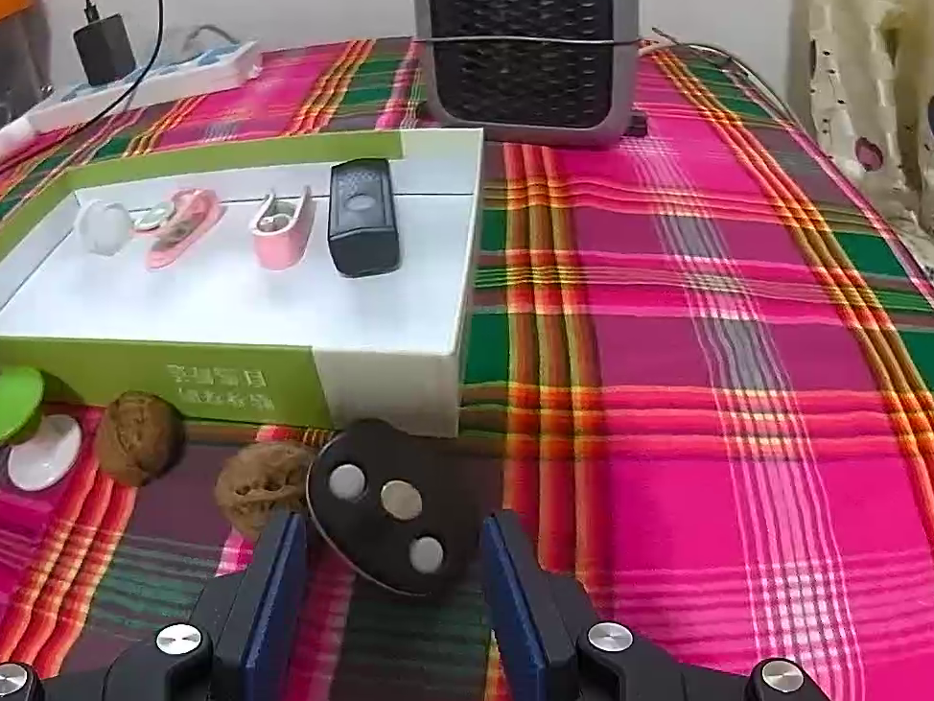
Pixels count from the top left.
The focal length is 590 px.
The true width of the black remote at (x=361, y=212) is 0.026 metres.
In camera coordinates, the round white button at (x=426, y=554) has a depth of 0.137 metres.
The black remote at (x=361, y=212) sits 0.227 metres from the camera.
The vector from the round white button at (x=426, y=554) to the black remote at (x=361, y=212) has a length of 0.141 metres.
